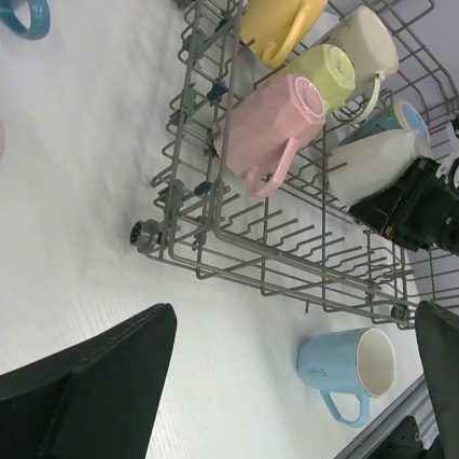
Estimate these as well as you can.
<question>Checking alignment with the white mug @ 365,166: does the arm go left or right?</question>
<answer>right</answer>
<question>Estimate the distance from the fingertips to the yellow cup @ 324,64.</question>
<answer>40.9 centimeters</answer>
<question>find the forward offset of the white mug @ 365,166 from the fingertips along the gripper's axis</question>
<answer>33.2 centimeters</answer>
